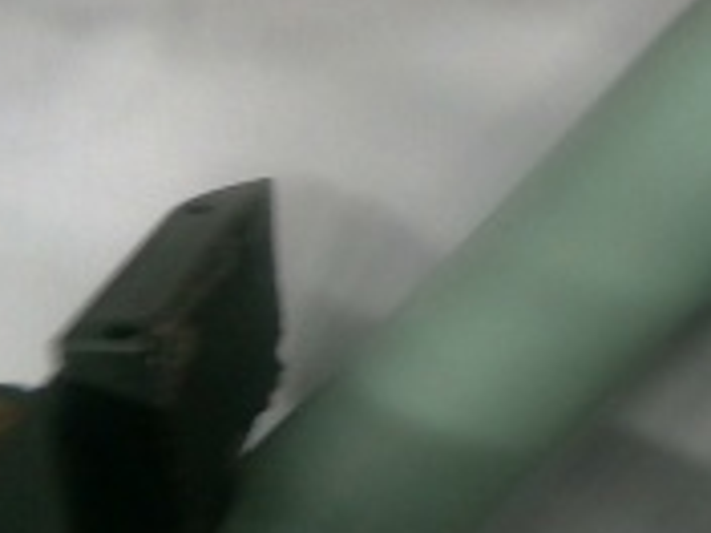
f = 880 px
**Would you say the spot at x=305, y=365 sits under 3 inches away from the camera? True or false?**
false

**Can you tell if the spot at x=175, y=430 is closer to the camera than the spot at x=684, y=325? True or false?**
true

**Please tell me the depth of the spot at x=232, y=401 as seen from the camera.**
3.2 inches, roughly.

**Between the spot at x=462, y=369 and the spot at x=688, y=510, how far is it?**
Approximately 1.5 inches.

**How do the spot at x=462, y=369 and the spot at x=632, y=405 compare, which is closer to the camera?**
Going with the spot at x=462, y=369.

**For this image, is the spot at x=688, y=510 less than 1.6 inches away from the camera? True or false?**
false

